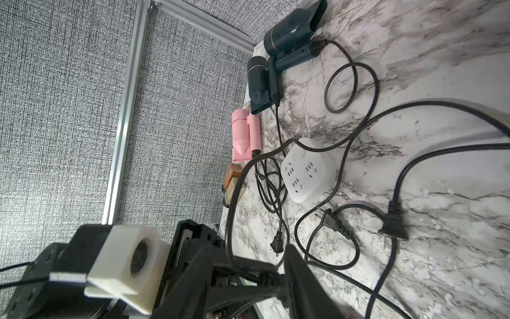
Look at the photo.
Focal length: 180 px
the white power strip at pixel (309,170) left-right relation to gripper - Right
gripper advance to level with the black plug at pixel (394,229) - 8.9 centimeters
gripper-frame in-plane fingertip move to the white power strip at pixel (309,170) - 10.7 centimeters right, then 7.9 centimeters down
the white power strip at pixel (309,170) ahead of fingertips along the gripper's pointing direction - 21.5 centimeters
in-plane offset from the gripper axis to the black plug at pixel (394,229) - 16.9 centimeters right, then 7.8 centimeters down
